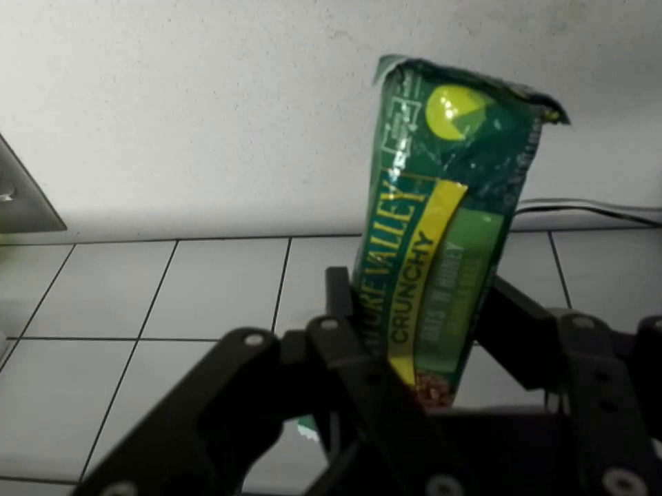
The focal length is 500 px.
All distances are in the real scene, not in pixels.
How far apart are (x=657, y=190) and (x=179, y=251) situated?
73.2 cm

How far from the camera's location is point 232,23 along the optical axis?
0.580 metres

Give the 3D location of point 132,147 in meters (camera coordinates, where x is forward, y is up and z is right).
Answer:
(0.732, 0.149, -0.292)

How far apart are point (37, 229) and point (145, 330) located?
0.321 meters

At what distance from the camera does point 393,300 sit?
0.141 meters

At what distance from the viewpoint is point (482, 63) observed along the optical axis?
58.8 centimetres

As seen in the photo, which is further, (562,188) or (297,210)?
(297,210)

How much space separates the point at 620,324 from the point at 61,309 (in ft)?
2.694

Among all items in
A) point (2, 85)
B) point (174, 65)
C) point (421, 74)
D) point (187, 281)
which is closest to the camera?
point (421, 74)

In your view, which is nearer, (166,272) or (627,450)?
(627,450)

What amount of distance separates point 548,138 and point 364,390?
0.650 metres

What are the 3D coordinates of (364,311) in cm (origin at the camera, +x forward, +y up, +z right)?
(14.5, -1.8, 1.0)

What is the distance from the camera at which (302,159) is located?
719 mm

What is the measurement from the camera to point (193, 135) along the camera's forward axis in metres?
0.705

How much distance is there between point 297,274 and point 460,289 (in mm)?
658

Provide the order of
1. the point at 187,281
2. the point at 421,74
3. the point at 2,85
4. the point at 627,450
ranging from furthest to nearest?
the point at 187,281
the point at 2,85
the point at 421,74
the point at 627,450

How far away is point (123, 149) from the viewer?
73.6 cm

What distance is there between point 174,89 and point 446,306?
609 mm

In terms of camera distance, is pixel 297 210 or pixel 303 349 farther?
pixel 297 210

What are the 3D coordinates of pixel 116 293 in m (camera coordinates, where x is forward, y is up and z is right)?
(0.814, -0.074, -0.350)

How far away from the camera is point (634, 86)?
1.944ft

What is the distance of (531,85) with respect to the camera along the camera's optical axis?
1.981 ft

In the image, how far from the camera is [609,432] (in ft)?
0.264
